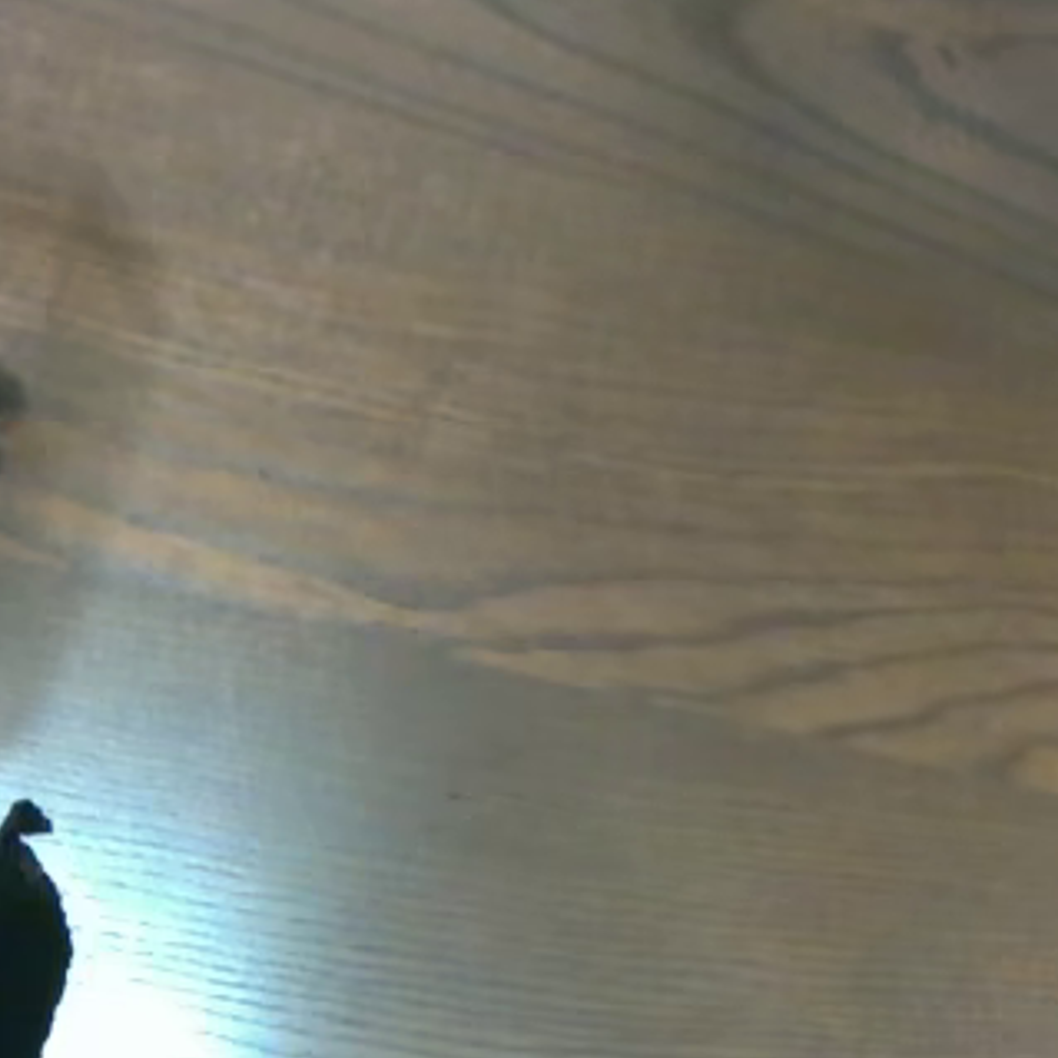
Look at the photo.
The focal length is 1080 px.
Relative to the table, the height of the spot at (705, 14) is 0.0 cm.
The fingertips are 30.7 cm off the table.
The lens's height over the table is 40.4 cm.
